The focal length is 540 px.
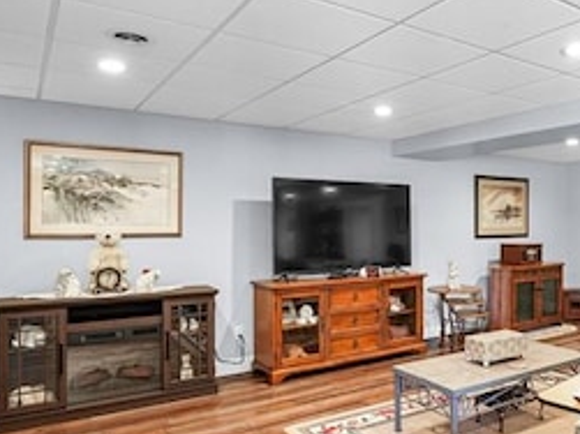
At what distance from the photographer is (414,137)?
217 inches

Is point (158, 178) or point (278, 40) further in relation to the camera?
point (158, 178)

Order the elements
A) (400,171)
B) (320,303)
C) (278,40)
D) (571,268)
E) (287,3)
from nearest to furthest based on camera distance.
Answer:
1. (287,3)
2. (278,40)
3. (320,303)
4. (400,171)
5. (571,268)

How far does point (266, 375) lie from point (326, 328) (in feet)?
2.08

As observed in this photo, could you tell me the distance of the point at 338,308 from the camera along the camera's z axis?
5035mm

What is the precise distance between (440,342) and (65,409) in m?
3.47

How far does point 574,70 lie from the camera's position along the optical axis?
289cm

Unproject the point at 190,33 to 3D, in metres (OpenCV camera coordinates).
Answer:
(-0.41, -0.88, 2.87)

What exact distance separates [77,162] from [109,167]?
213mm

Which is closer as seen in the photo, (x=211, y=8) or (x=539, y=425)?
(x=211, y=8)

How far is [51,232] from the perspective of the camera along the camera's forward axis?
4.76 meters

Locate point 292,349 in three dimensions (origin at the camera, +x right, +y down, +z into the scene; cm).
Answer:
(10, 117, 492)

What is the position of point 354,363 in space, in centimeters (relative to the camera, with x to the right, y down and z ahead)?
(68, 141, 520)

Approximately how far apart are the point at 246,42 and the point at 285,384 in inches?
117

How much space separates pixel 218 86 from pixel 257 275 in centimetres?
201

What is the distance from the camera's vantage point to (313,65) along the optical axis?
128 inches

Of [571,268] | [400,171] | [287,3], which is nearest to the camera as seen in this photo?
[287,3]

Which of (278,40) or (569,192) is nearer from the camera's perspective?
(278,40)

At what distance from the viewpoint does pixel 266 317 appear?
4942 millimetres

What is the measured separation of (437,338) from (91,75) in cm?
423

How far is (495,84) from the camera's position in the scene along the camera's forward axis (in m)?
3.31

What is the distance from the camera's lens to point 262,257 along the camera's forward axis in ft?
17.5

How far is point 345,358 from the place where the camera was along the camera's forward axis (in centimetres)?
503
